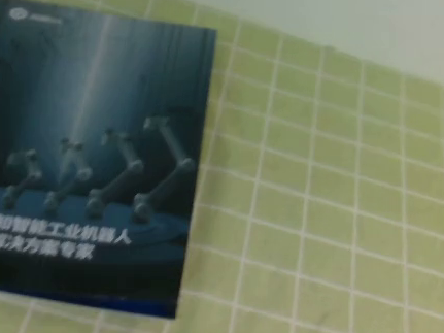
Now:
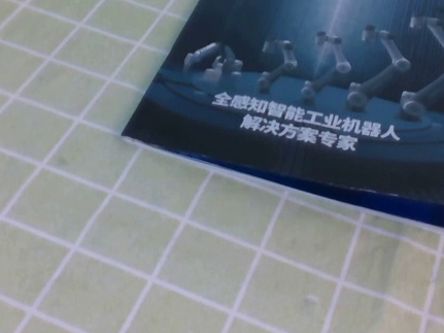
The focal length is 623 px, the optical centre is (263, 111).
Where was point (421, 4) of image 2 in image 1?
[155, 104]
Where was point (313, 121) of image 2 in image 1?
[55, 232]
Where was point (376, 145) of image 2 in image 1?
[110, 251]
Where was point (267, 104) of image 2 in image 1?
[12, 219]
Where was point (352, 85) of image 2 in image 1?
[92, 191]
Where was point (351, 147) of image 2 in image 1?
[88, 256]
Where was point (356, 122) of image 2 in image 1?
[94, 229]
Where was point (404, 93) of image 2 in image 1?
[137, 195]
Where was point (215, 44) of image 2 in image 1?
out of view
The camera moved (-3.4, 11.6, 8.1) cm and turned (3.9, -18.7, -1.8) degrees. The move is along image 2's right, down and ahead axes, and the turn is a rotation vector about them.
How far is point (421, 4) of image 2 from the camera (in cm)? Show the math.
Same point in image 1: (155, 104)
Lens distortion: small
Without the rotation = (155, 104) rotated by (-3.9, 18.7, 1.8) degrees = (360, 147)
Disparity in y = 147 − 4 = 143 px
Pixels from centre = 147 − 111 = 36 px
Depth = (focal length × move down − pixels from centre × move ahead) / disparity = (623 × 11.6 − 36 × 8.1) / 143 = (7226.8 − 291.6) / 143 = 6935.2 / 143 = 48.5 cm
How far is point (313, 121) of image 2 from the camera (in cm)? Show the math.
Same point in image 1: (55, 232)
Lens distortion: small
Without the rotation = (55, 232) rotated by (-3.9, 18.7, 1.8) degrees = (260, 266)
Disparity in y = 266 − 121 = 145 px
Pixels from centre = 266 − 111 = 155 px
Depth = (focal length × move down − pixels from centre × move ahead) / disparity = (623 × 11.6 − 155 × 8.1) / 145 = (7226.8 − 1255.5) / 145 = 5971.3 / 145 = 41.2 cm
